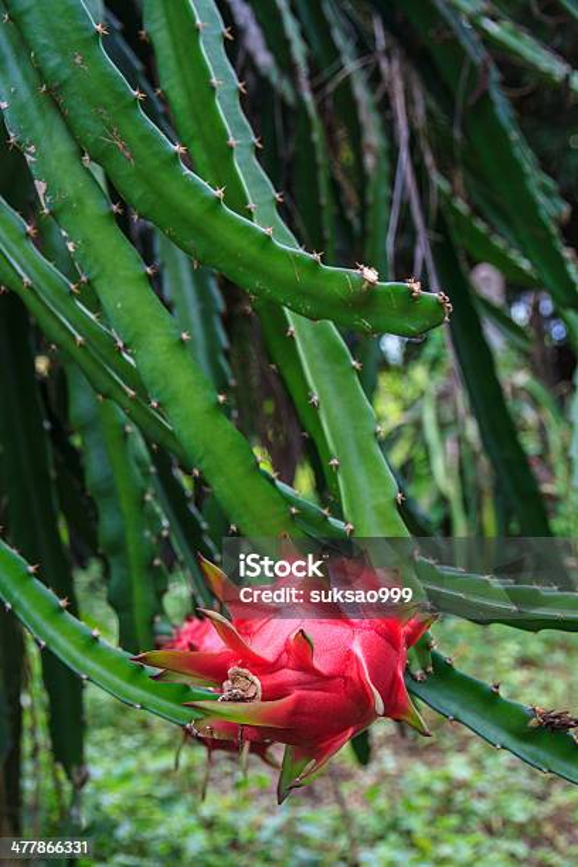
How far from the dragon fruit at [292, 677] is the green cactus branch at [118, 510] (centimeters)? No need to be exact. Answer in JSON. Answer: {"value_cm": 32}
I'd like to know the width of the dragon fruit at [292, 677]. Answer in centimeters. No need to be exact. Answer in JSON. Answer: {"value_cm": 10}
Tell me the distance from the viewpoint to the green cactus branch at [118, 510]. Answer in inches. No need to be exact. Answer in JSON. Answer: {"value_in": 39}
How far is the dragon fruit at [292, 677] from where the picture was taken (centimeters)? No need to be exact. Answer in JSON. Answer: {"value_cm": 71}
